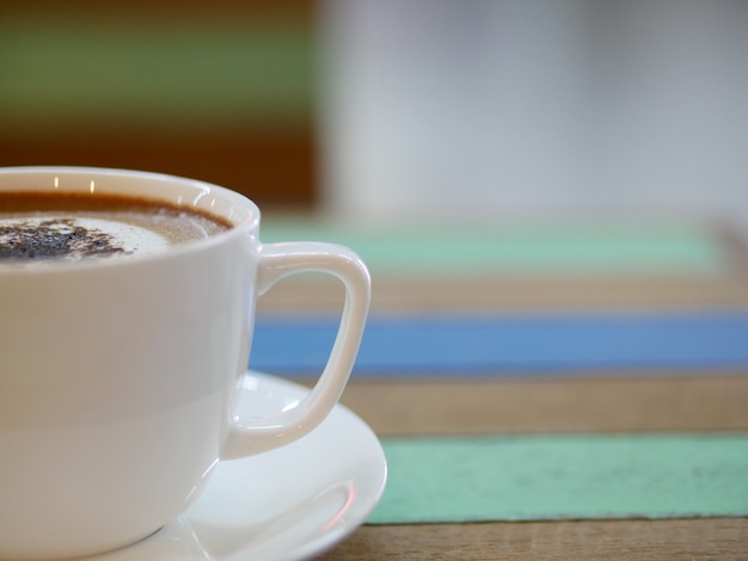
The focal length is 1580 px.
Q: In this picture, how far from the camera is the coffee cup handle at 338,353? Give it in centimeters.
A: 34.8 cm
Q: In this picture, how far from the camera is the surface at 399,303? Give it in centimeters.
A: 48.1 cm
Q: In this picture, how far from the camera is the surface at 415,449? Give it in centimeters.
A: 38.5 cm
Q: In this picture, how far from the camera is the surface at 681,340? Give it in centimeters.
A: 44.6 cm
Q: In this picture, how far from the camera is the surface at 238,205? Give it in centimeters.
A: 35.6 cm
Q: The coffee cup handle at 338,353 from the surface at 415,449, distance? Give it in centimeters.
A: 4.8 cm
